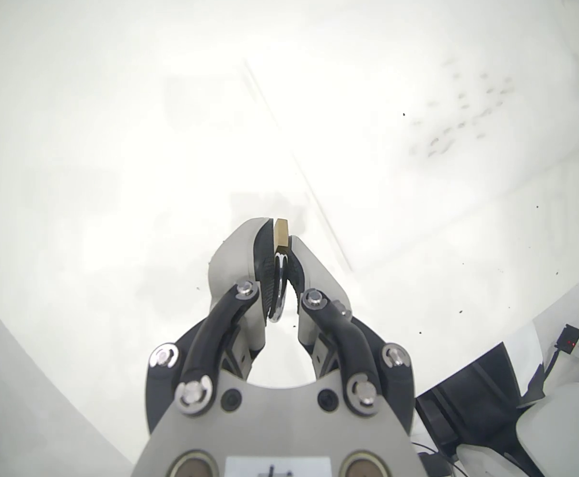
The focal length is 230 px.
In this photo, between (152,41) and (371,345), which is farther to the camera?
(152,41)

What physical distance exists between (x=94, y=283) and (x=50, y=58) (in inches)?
7.24

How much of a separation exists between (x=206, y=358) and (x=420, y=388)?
0.915 feet

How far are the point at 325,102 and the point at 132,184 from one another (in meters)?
0.167

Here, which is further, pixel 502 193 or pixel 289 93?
pixel 502 193

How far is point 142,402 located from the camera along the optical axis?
0.214 m

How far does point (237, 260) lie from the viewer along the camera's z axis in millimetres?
93

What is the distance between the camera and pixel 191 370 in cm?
6.1

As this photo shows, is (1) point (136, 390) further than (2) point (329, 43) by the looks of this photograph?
Yes

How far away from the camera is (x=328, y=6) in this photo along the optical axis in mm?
172

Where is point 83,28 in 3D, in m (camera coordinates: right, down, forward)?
(-0.158, -0.162, 0.155)

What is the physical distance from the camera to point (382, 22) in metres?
0.177

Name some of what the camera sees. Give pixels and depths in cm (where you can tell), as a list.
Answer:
- silver shackle [277,288]: 11.0 cm
- lock [281,232]

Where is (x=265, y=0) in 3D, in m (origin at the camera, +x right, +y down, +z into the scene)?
(-0.018, -0.182, 0.167)

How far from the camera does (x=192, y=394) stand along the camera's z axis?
55 millimetres

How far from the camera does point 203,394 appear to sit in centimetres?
5.6

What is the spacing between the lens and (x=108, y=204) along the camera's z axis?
0.179 metres

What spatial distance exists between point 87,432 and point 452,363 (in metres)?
0.403
